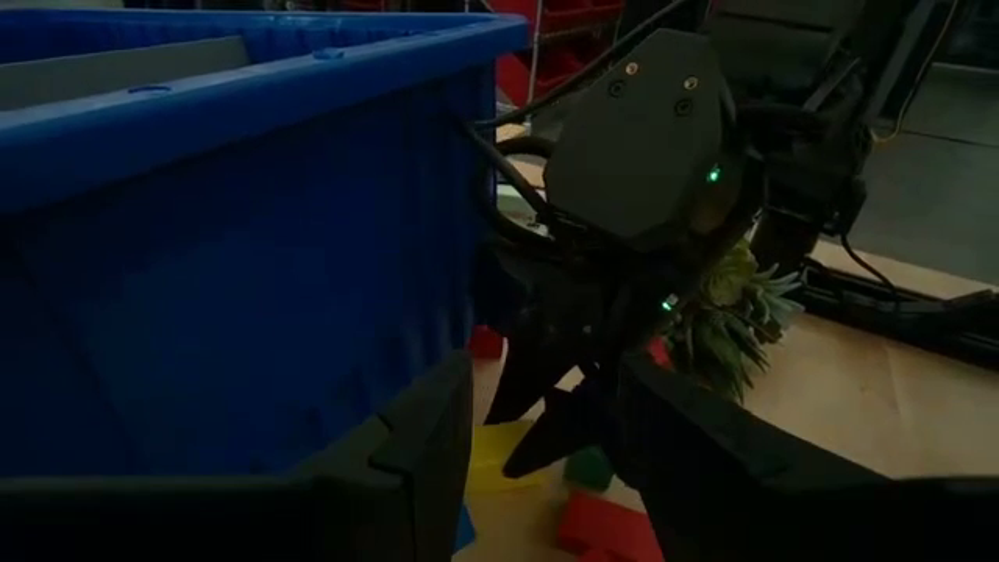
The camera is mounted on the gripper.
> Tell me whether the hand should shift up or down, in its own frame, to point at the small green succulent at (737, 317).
Down.
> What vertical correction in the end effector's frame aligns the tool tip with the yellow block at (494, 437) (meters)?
Down by 0.141 m.
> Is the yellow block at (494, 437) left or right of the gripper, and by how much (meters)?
Left by 0.016 m.
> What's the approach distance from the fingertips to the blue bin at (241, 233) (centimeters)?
5.5 cm.
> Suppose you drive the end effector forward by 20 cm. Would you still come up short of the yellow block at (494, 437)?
No.
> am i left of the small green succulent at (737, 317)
Yes.
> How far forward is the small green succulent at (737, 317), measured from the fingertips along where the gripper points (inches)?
10.5 in.
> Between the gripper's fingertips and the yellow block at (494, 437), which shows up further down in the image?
The yellow block at (494, 437).
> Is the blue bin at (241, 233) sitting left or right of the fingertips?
Left.
